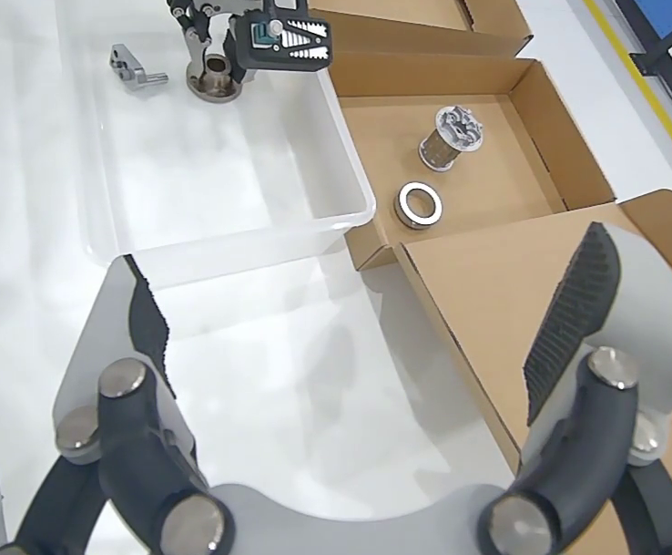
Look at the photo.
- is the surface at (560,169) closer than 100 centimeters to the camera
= Yes.
